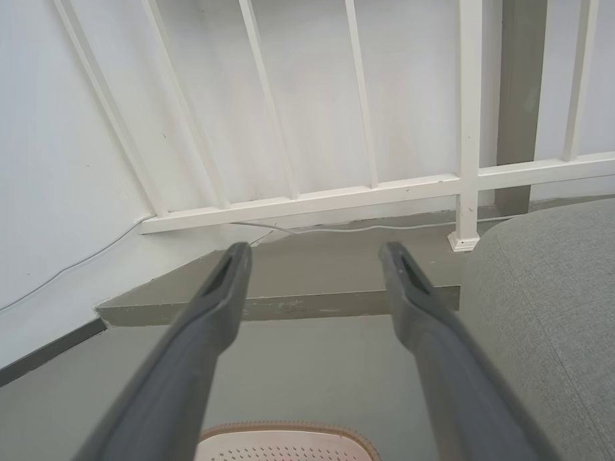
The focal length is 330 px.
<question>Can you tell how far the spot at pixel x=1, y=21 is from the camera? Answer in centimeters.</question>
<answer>62.8 centimeters</answer>
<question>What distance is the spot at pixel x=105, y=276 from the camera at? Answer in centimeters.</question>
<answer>89.7 centimeters</answer>
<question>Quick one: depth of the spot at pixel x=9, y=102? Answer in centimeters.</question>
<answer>67.2 centimeters</answer>
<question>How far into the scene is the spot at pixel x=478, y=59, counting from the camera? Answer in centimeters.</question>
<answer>59.3 centimeters</answer>
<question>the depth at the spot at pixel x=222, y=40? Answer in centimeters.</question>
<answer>85.5 centimeters</answer>
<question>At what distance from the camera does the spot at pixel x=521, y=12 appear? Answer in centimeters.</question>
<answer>69.6 centimeters</answer>
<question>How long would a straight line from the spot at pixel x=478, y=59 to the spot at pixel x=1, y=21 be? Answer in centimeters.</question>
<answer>95.4 centimeters</answer>
